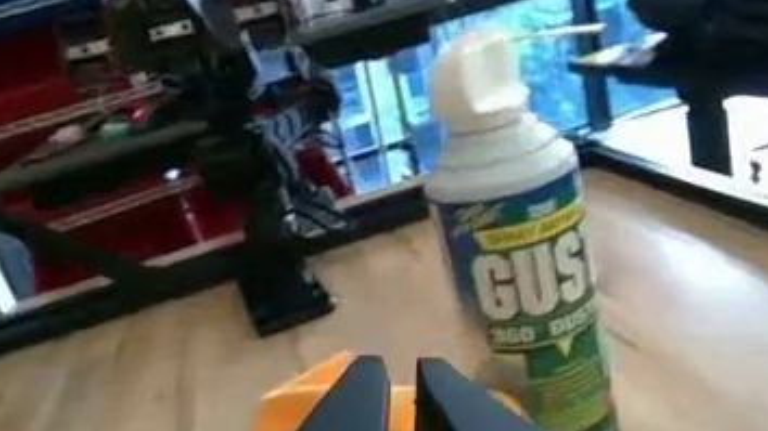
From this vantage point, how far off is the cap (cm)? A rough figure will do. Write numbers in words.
twenty-eight centimetres
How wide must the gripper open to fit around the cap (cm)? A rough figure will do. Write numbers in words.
four centimetres
